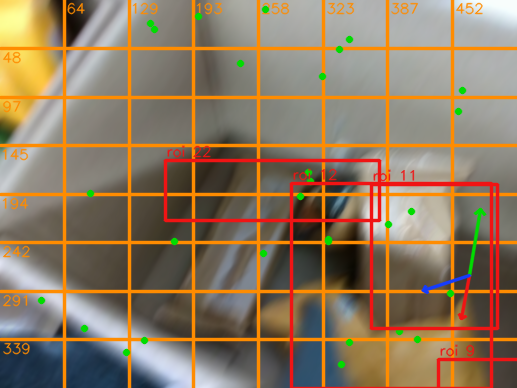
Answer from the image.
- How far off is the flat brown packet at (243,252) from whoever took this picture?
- 35.0 centimeters
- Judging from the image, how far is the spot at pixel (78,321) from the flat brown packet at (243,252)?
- 18.5 centimeters
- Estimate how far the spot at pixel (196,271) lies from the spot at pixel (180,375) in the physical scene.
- 18.7 centimeters
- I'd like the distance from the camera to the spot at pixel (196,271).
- 34.7 centimeters
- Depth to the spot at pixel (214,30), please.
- 28.0 centimeters
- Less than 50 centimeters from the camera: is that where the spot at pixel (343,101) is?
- yes
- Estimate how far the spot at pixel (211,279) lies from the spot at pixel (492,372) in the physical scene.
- 19.9 centimeters
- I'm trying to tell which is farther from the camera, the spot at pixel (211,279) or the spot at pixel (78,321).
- the spot at pixel (211,279)
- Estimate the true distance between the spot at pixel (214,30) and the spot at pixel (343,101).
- 8.5 centimeters
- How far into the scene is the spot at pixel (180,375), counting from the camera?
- 16.1 centimeters
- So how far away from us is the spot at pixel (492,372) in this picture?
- 32.9 centimeters
